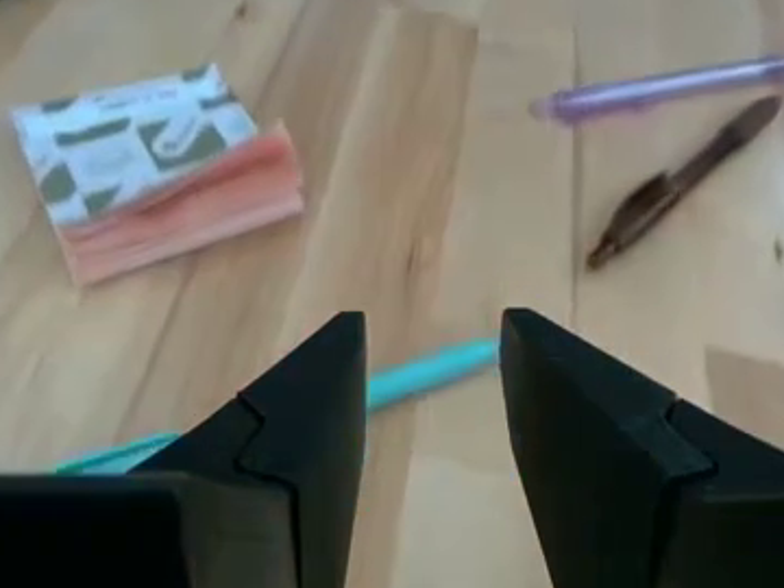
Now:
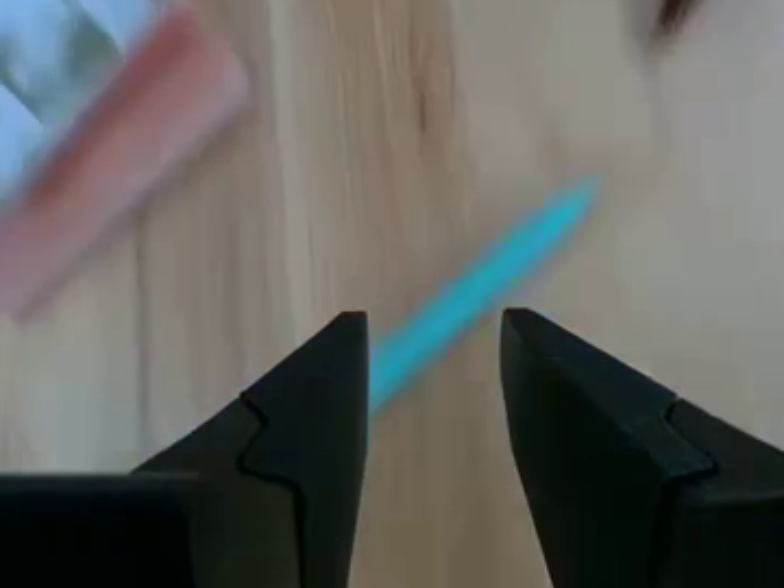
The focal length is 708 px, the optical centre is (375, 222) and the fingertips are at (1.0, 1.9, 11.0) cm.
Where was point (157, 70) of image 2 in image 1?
[249, 170]
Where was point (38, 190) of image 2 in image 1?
[138, 211]
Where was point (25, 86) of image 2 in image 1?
[158, 150]
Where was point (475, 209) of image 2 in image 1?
[424, 329]
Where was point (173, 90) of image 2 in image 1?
[252, 186]
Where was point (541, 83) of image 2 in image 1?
[497, 271]
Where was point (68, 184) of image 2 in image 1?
[160, 215]
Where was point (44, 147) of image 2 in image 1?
[155, 188]
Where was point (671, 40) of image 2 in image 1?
[593, 275]
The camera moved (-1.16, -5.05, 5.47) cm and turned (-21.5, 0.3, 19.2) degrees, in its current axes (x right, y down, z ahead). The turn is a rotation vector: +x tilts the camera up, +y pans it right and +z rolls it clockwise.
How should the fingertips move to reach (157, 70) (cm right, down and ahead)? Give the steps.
Match in image 1: (249, 170)
Lens distortion: small
Corrected for the turn = (249, 170) rotated by (21.5, -0.3, -19.2) degrees = (175, -61)
Disparity in y = -61 − 70 = -131 px
Pixels from centre = -61 − 222 = -283 px
Depth = (focal length × move down − pixels from centre × move ahead) ÷ disparity = (708 × (-5.05) − (-283) × 5.47) ÷ (-131) = (-3575.4 − (-1548.01)) ÷ (-131) = -2027.39 ÷ (-131) = 15.5 cm
Right of the camera = (x − centre x) × depth ÷ focal length = (157 − 375) × 15.5 ÷ 708 = -4.8 cm
Down from the camera = (y − centre y) × depth ÷ focal length = (70 − 222) × 15.5 ÷ 708 = -3.3 cm
From the fingertips = (right, down, depth) − fingertips = (-4.8, -3.3, 15.5) − (1.0, 1.9, 11.0) = (-5.8, -5.2, 4.5) cm
Between the fingers? no
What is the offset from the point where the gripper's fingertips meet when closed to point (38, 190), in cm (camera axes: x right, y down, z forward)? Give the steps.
Match in image 1: (138, 211)
Lens distortion: small
Corrected for the turn = (138, 211) rotated by (21.5, -0.3, -19.2) degrees = (84, 24)
Disparity in y = 24 − 190 = -166 px
Pixels from centre = 24 − 222 = -198 px
Depth = (focal length × move down − pixels from centre × move ahead) ÷ disparity = (708 × (-5.05) − (-198) × 5.47) ÷ (-166) = (-3575.4 − (-1083.06)) ÷ (-166) = -2492.34 ÷ (-166) = 15.0 cm
Right of the camera = (x − centre x) × depth ÷ focal length = (38 − 375) × 15.0 ÷ 708 = -7.1 cm
Down from the camera = (y − centre y) × depth ÷ focal length = (190 − 222) × 15.0 ÷ 708 = -0.7 cm
From the fingertips = (right, down, depth) − fingertips = (-7.1, -0.7, 15.0) − (1.0, 1.9, 11.0) = (-8.1, -2.6, 4.0) cm
Between the fingers? no
